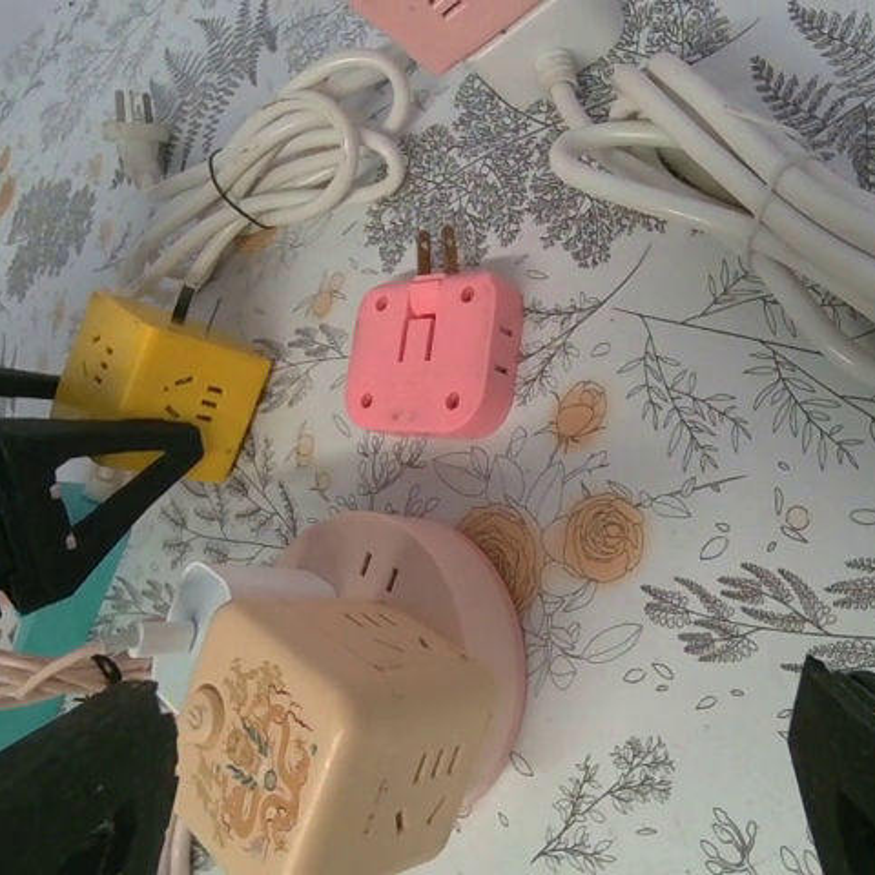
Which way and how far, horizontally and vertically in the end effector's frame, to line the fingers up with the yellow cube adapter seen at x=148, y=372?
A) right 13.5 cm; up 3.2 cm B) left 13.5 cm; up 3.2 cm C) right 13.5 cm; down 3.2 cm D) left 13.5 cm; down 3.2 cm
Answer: D) left 13.5 cm; down 3.2 cm
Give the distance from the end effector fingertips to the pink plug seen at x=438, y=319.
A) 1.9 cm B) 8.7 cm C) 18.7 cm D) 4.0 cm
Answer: C) 18.7 cm
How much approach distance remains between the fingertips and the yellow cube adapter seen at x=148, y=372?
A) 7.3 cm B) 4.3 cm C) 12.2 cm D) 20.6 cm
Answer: D) 20.6 cm
